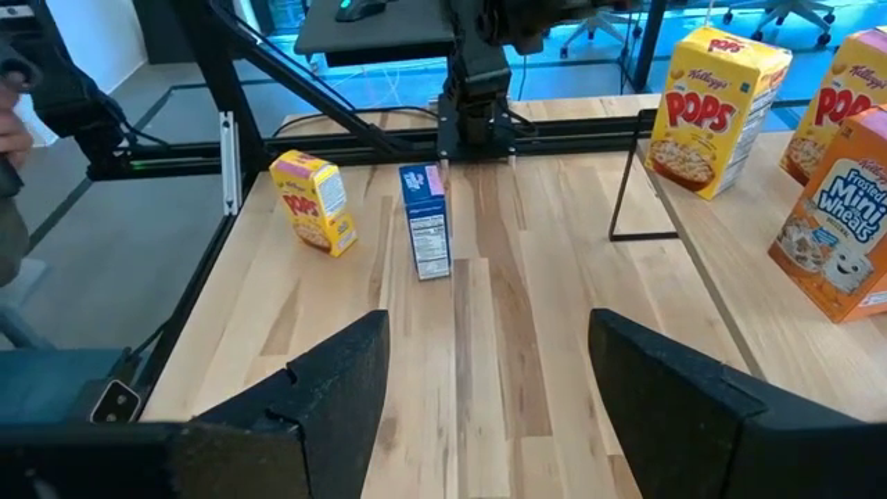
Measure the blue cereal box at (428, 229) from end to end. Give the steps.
Actual size ≈ 13.4 cm
Opposite edges: (419, 165), (436, 277)
Apparent size = √((436 − 419)² + (277 − 165)²) = 113 px
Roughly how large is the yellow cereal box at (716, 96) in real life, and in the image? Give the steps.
Actual size ≈ 12.7 cm
Opposite edges: (684, 186), (738, 38)
Apparent size = √((738 − 684)² + (186 − 38)²) = 158 px
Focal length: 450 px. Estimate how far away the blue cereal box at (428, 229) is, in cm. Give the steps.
Distance from the camera = focal length × actual size / apparent size = 450 × 13.4 / 113 = 53.4 cm
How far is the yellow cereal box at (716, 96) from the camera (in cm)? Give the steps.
Distance from the camera = focal length × actual size / apparent size = 450 × 12.7 / 158 = 36.2 cm
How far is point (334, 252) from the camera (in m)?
0.58
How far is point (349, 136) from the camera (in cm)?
76.5
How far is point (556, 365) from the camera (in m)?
0.46
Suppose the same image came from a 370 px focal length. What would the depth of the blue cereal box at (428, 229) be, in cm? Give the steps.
Distance from the camera = focal length × actual size / apparent size = 370 × 13.4 / 113 = 43.9 cm
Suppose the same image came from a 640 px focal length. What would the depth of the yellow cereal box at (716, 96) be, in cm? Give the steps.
Distance from the camera = focal length × actual size / apparent size = 640 × 12.7 / 158 = 51.4 cm
